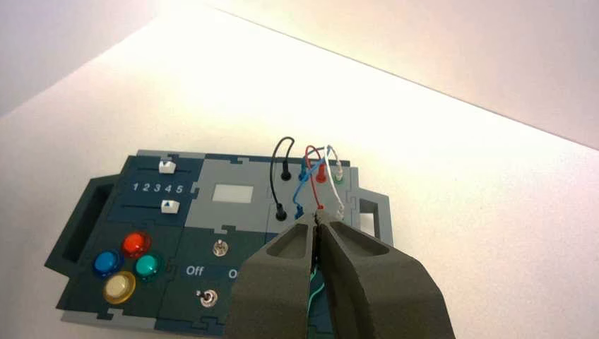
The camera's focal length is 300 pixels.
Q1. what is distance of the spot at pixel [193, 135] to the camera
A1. 0.548 meters.

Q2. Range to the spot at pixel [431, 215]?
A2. 0.445 meters.

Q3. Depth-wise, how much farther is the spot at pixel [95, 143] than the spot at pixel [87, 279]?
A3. 0.220 meters.

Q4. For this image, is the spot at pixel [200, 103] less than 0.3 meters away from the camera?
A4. Nope.

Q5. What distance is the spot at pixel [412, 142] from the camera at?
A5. 0.520 meters.

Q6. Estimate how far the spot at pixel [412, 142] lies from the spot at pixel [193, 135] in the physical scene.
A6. 0.390 meters.

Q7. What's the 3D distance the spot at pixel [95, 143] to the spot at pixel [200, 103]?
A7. 0.203 meters.

